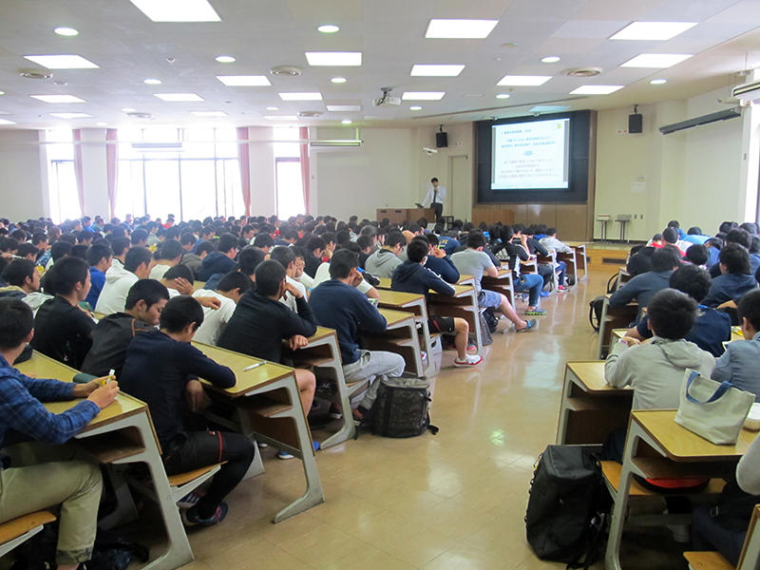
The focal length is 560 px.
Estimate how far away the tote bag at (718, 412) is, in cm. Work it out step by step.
Endpoints: (680, 388), (747, 416)
True size ≈ 24.4 cm
Size in the image = √((747 − 680)² + (416 − 388)²) = 73 px
Depth = focal length × true size ÷ size in the image = 560 × 24.4 ÷ 73 = 187.2 cm
